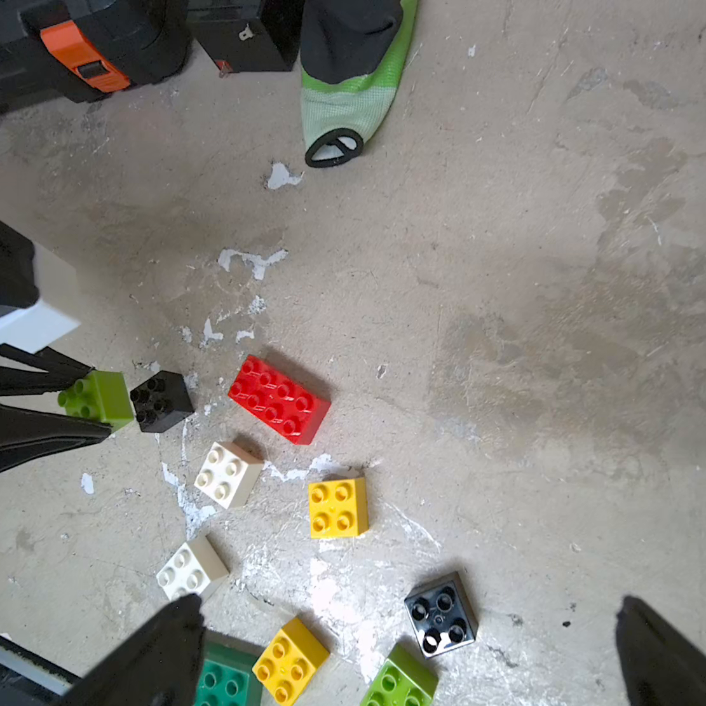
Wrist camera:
The white brick seen at <232, 469> or the small black box seen at <248, 33>: which is farther from the fingertips of the gripper?
Answer:
The small black box.
Assuming the gripper stays put, which way should the yellow brick seen at <286, 665> be moved to align with it? Answer left or right.
Answer:
Right.
Does the small black box seen at <248, 33> need to move down or up in the image so that it reaches the yellow brick seen at <286, 665>?
Answer:
Down.
Would the fingertips move past the yellow brick seen at <286, 665> with the gripper advancing 0.2 m?
Answer:
Yes.
